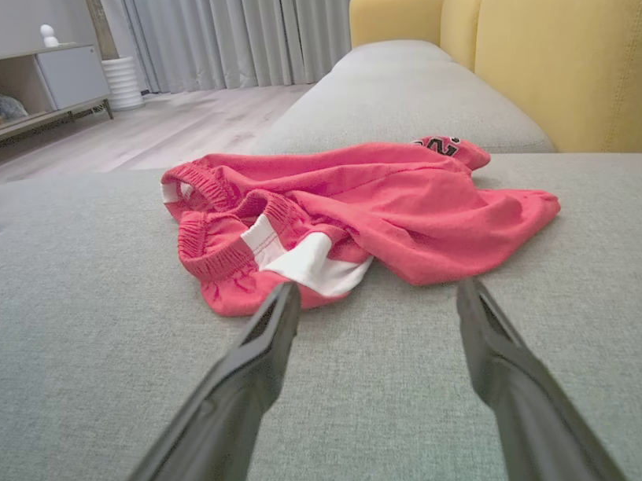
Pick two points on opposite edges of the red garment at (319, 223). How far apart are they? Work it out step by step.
Real size ~ 28.1 cm
Edges: (178, 240), (555, 197)
Size in pixels = sqrt((555 - 178)**2 + (240 - 197)**2) = 379 px
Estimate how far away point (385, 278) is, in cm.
26.5
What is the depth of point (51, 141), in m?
2.33
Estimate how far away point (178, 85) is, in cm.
368.1
